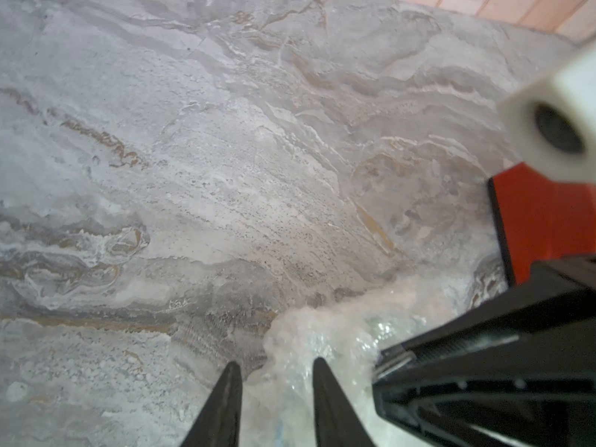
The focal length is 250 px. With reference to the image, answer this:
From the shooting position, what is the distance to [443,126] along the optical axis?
0.910ft

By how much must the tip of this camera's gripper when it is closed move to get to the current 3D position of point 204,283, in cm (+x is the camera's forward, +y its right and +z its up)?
(7.8, -5.9, 1.3)

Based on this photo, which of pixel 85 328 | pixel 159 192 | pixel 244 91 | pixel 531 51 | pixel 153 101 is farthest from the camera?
pixel 531 51

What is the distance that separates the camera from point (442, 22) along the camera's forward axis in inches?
13.00

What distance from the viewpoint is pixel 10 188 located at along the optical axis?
156 millimetres

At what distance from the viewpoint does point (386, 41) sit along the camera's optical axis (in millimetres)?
295

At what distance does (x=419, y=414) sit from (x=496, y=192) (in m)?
0.23

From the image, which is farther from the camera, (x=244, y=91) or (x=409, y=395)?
(x=244, y=91)

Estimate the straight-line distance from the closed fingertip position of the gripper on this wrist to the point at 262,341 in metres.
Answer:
0.08

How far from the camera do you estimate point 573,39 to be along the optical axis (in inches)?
15.48

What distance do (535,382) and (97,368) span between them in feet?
0.68

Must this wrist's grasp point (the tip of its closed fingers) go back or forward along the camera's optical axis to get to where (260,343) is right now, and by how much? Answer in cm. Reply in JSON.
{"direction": "forward", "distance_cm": 7.7}

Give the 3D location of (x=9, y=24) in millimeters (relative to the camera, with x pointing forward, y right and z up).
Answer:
(189, -237, 153)

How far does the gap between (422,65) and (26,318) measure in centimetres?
40.9

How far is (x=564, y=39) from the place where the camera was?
1.271 ft

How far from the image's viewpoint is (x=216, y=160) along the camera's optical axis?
20.0 centimetres

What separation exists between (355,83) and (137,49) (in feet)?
0.68

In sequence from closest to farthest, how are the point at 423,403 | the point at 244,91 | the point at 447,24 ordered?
the point at 423,403
the point at 244,91
the point at 447,24

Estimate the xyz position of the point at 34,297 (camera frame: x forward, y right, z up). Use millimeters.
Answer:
(143, -167, -44)

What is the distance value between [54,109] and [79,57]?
50 mm

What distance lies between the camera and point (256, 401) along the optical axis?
156 millimetres

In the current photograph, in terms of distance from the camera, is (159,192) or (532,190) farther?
(532,190)

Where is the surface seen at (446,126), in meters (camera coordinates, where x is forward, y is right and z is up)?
(0.279, 0.154, 0.095)

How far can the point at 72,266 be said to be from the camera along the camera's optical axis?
0.15 meters

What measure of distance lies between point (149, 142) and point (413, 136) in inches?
9.61

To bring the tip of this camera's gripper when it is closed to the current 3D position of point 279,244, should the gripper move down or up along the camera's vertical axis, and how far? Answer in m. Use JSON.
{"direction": "up", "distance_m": 0.037}

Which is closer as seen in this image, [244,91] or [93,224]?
[93,224]
